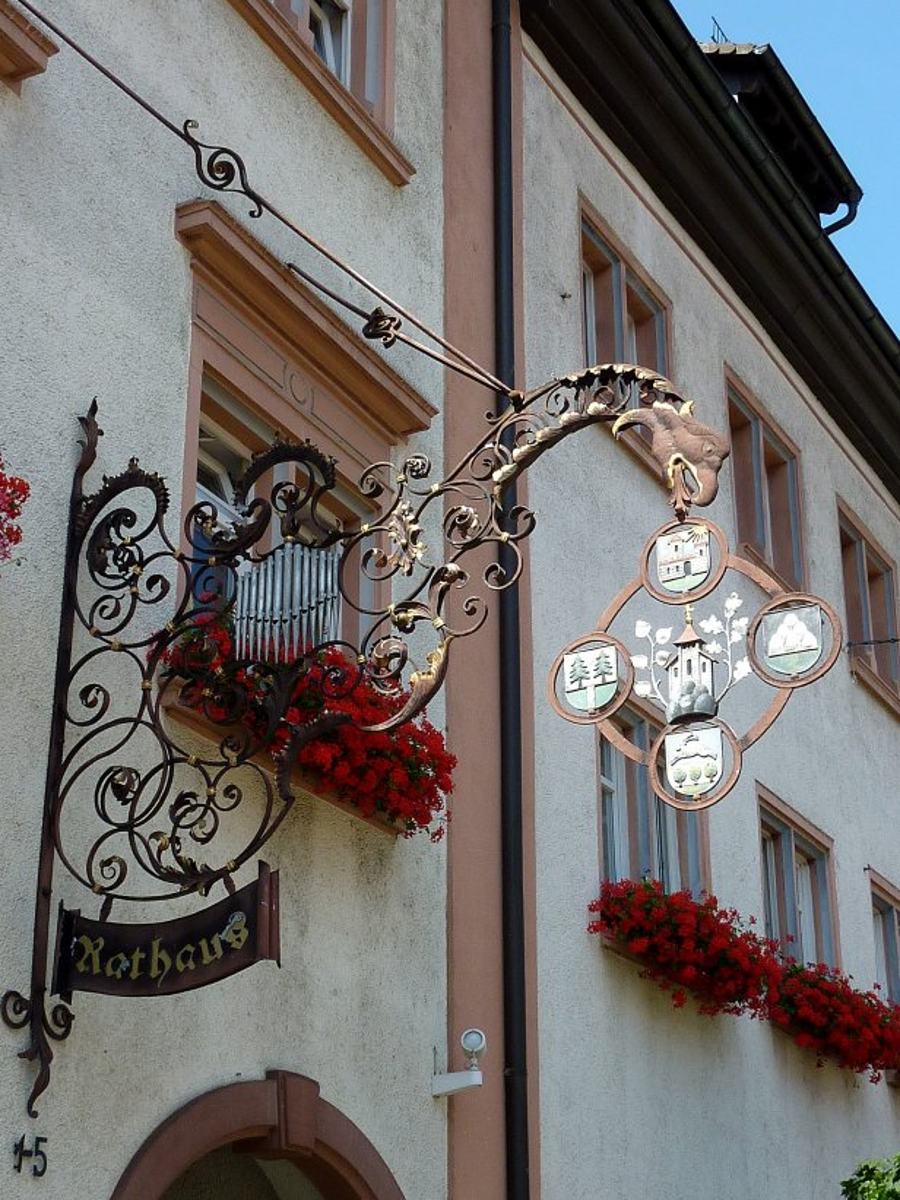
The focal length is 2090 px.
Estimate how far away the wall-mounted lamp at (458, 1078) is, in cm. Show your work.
Opposite edges: (463, 1030), (463, 1093)
Actual size ≈ 27.3 cm
Size in pixels = 1093 − 1030 = 63 px
Depth = focal length × actual size ÷ size in pixels = 2090 × 27.3 ÷ 63 = 905.7 cm
